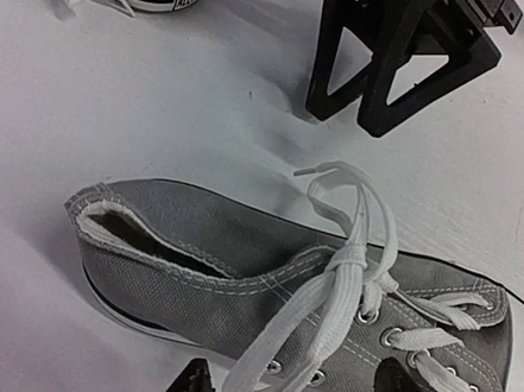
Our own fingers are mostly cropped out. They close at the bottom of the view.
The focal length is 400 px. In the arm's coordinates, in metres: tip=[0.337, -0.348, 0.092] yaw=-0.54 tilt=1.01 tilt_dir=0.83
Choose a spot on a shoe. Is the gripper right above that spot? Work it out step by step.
Shoe: at (310, 307)
Spot straight below the gripper: (271, 375)
Gap right in the picture ≈ 0.009 m
Gap up in the picture ≈ 0.022 m
Picture right, in the arm's axes = (cos(yaw), sin(yaw)) = (cos(-0.54), sin(-0.54)) = (0.858, -0.514)
Picture up, in the arm's axes = (-sin(yaw), cos(yaw)) = (0.514, 0.858)
Move = gap right × picture right + gap up × picture up = 0.009 × (0.858, -0.514) + 0.022 × (0.514, 0.858) = (0.019, 0.014) m
New position = tip + move = (0.337, -0.348) + (0.019, 0.014) = (0.356, -0.334) m
Distance to move = √(0.019² + 0.014²) = 0.024 m
Lined up (within 0.02 m)? 0.024 ≥ 0.02, so no
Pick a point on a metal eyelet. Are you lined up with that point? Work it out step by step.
Metal eyelet: at (389, 333)
Spot straight below the gripper: (271, 375)
Gap right in the picture ≈ 0.047 m
Gap up in the picture ≈ 0.017 m
Picture right, in the arm's axes = (cos(yaw), sin(yaw)) = (cos(-0.54), sin(-0.54)) = (0.858, -0.514)
Picture up, in the arm's axes = (-sin(yaw), cos(yaw)) = (0.514, 0.858)
Move = gap right × picture right + gap up × picture up = 0.047 × (0.858, -0.514) + 0.017 × (0.514, 0.858) = (0.049, -0.010) m
New position = tip + move = (0.337, -0.348) + (0.049, -0.010) = (0.386, -0.358) m
Distance to move = √(0.049² + (-0.010)²) = 0.050 m
Lined up (within 0.02 m)? 0.050 ≥ 0.02, so no
